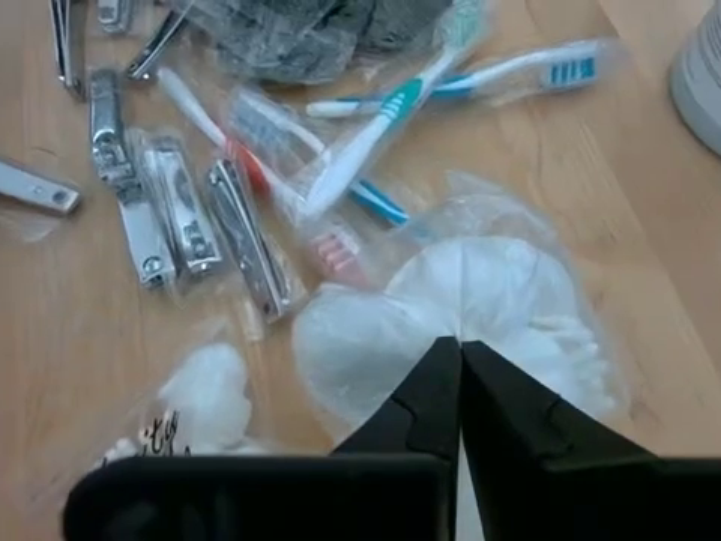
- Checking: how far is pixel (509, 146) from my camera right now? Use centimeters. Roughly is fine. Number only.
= 25
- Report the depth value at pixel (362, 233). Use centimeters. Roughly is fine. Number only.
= 22
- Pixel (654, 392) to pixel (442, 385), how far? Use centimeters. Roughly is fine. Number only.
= 17
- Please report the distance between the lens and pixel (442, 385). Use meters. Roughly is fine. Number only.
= 0.08
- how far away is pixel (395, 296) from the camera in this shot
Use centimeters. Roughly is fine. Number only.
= 12
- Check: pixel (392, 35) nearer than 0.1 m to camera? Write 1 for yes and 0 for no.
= 0
